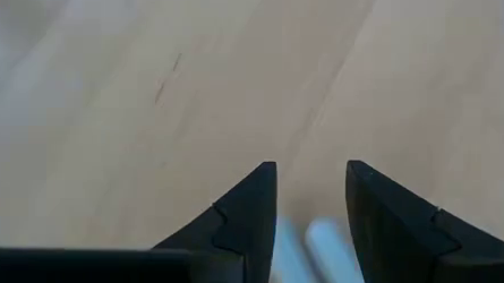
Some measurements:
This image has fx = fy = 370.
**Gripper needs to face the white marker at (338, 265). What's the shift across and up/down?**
Right 1.3 cm; down 3.3 cm

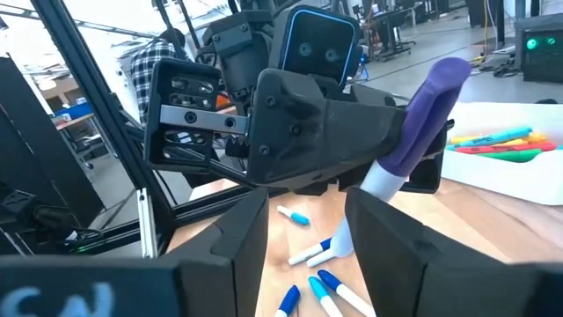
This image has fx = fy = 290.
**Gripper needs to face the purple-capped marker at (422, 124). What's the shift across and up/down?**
Right 3.3 cm; up 3.4 cm

